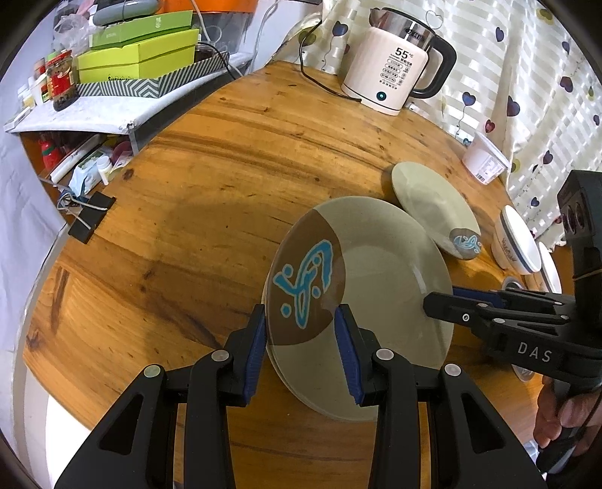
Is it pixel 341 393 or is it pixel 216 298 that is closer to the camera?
pixel 341 393

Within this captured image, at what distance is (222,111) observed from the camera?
10.14 inches

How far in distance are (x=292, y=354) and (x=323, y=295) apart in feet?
0.13

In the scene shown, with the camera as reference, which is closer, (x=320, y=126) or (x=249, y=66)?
(x=320, y=126)

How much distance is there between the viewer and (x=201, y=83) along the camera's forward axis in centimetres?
33.0

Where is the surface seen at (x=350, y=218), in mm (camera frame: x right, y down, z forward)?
(34, -22, 152)

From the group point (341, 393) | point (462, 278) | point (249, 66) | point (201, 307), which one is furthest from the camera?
point (249, 66)

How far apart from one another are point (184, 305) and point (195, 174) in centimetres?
12.3

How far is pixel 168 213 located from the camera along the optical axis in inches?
6.52

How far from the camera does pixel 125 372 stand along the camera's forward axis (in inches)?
3.99

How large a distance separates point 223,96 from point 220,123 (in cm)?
9.2

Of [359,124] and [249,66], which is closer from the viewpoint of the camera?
[359,124]

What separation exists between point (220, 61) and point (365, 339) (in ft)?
1.76

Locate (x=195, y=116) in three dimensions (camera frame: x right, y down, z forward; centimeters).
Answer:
(-13.5, -17.6, 24.0)

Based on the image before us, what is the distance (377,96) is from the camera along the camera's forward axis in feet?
1.23

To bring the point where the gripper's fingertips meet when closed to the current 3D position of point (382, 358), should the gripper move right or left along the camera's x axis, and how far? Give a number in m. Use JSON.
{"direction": "right", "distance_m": 0.030}

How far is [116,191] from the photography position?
0.16 metres

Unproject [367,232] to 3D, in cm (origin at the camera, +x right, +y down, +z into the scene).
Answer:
(4.9, -1.4, 15.9)

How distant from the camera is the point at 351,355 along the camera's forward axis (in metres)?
0.08

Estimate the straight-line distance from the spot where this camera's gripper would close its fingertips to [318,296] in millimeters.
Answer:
15

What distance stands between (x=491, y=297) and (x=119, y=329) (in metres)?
0.27

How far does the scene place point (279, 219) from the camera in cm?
18.9

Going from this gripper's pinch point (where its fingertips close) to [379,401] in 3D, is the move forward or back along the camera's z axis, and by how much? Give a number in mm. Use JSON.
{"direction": "back", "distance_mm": 66}

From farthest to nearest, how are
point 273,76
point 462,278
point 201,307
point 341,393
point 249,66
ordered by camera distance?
point 249,66 > point 273,76 > point 462,278 > point 201,307 > point 341,393

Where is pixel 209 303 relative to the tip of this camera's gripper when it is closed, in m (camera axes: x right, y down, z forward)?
(-0.059, -0.001, 0.011)

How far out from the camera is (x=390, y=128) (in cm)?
36.4

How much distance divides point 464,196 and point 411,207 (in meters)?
0.20
